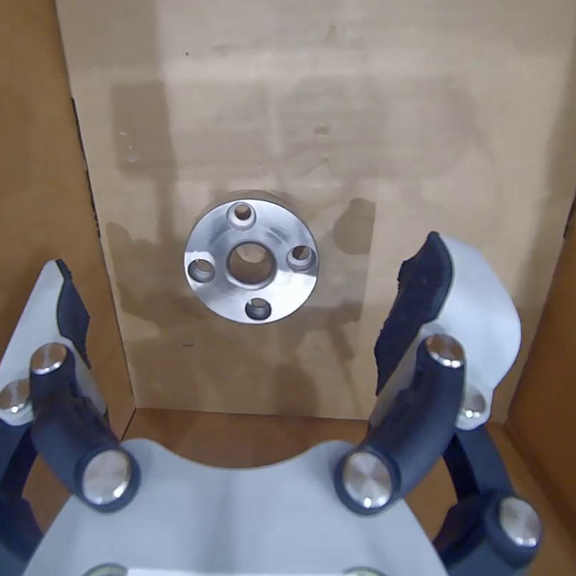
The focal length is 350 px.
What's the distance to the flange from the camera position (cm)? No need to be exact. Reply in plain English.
From the viewpoint of this photo, the flange is 14 cm away.
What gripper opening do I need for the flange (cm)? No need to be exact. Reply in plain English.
The true width of the flange is 6 cm.
